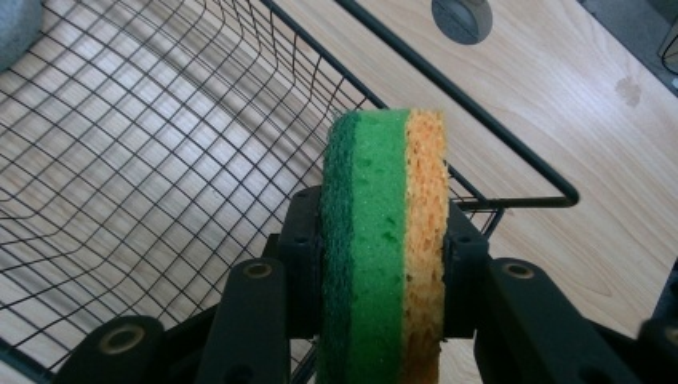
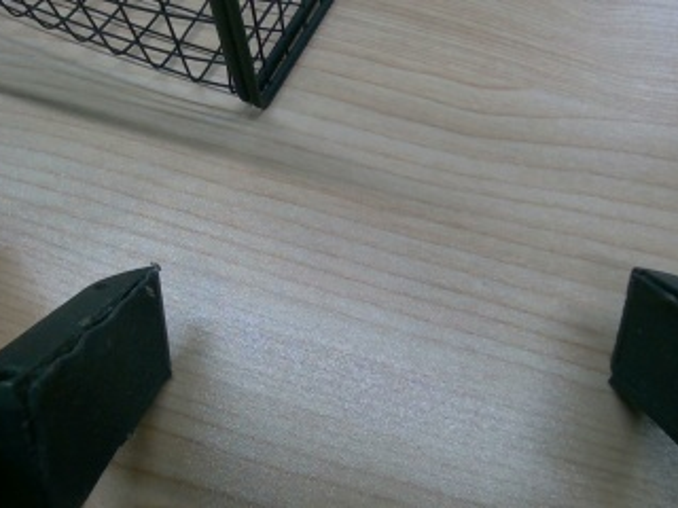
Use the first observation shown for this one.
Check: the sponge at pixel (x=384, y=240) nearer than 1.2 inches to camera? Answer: Nope.
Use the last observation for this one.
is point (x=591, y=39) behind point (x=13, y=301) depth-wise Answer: Yep.
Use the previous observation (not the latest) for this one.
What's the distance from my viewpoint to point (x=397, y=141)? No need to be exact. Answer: 3 inches, roughly.
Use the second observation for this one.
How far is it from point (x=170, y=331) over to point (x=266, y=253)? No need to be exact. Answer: That's roughly 1 inch.
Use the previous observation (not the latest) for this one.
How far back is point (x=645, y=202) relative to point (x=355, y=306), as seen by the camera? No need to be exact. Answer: 8 inches, approximately.
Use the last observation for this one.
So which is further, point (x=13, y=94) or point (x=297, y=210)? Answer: That would be point (x=13, y=94).
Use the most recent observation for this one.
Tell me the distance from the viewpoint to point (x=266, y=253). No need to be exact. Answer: Depth: 4 inches.
